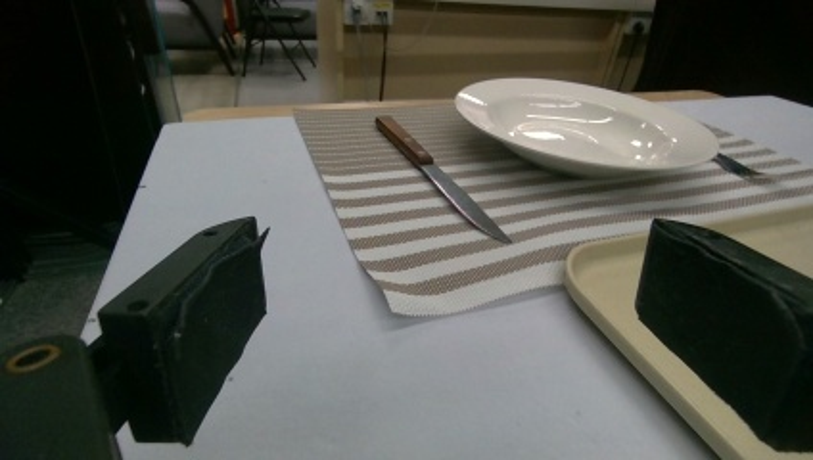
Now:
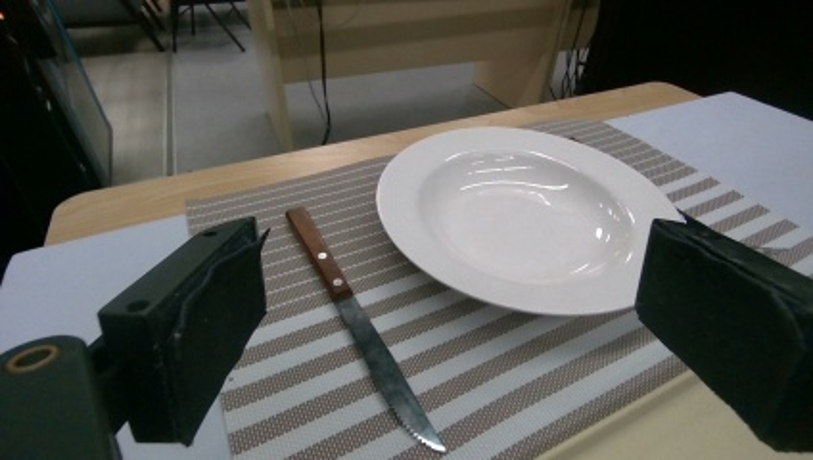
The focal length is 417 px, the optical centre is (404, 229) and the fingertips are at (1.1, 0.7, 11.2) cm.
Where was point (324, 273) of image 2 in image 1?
[410, 148]
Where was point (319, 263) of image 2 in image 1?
[404, 143]
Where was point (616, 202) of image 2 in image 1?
[658, 128]
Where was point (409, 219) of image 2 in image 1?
[483, 117]
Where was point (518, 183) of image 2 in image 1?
[572, 120]
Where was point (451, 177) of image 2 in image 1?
[515, 108]
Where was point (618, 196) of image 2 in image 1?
[659, 125]
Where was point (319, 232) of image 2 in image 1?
[403, 128]
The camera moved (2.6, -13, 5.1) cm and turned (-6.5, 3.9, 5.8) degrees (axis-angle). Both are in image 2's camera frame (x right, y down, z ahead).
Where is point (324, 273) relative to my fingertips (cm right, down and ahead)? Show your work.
Same point in image 1: (410, 148)
Lens distortion: small
Corrected for the turn = (410, 148) rotated by (6.5, -3.9, -5.8) degrees = (370, 99)
Shift in y = 99 - 273 = -174 px
Pixels from centre = 99 - 229 = -130 px
Depth = (focal length * move down - pixels from centre * move ahead) / shift = (417 * (-13) - (-130) * 5.1) / (-174) = (-5421 - (-663)) / (-174) = -4758 / (-174) = 27.3 cm
Right of the camera = (x - centre x) * depth / focal length = (324 - 404) * 27.3 / 417 = -5.2 cm
Down from the camera = (y - centre y) * depth / focal length = (273 - 229) * 27.3 / 417 = 2.9 cm
From the fingertips = (right, down, depth) - fingertips = (-5.2, 2.9, 27.3) - (1.1, 0.7, 11.2) = (-6.3, 2.2, 16.1) cm
Would closing now pinch that exact spot? no
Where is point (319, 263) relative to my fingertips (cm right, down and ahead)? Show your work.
Same point in image 1: (404, 143)
Lens distortion: small
Corrected for the turn = (404, 143) rotated by (6.5, -3.9, -5.8) degrees = (364, 94)
Shift in y = 94 - 263 = -169 px
Pixels from centre = 94 - 229 = -135 px
Depth = (focal length * move down - pixels from centre * move ahead) / shift = (417 * (-13) - (-135) * 5.1) / (-169) = (-5421 - (-688.5)) / (-169) = -4732.5 / (-169) = 28.0 cm
Right of the camera = (x - centre x) * depth / focal length = (319 - 404) * 28.0 / 417 = -5.7 cm
Down from the camera = (y - centre y) * depth / focal length = (263 - 229) * 28.0 / 417 = 2.3 cm
From the fingertips = (right, down, depth) - fingertips = (-5.7, 2.3, 28.0) - (1.1, 0.7, 11.2) = (-6.8, 1.6, 16.8) cm
Would closing now pinch that exact spot? no
